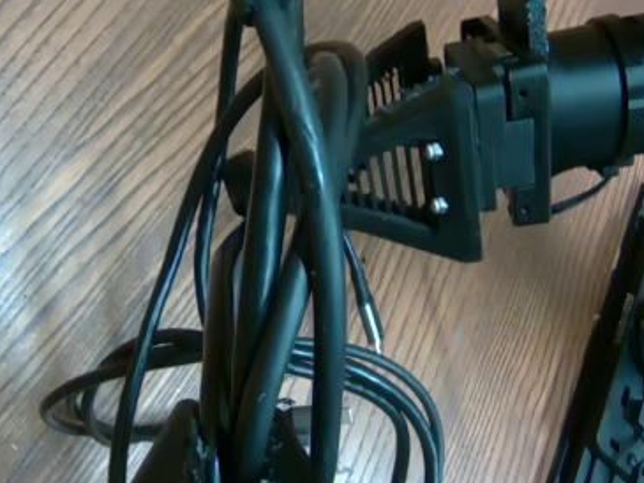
Input: Can you tell how much farther the camera is from point (104,219) than from point (270,265)? Use cm. No need to be exact.
Output: 19 cm.
Input: Need depth of point (579,436) from the camera. Use cm. No need to be exact.
Output: 42 cm.
Input: distance camera point (383,293)
Use cm. No need to be exact.
Output: 36 cm.
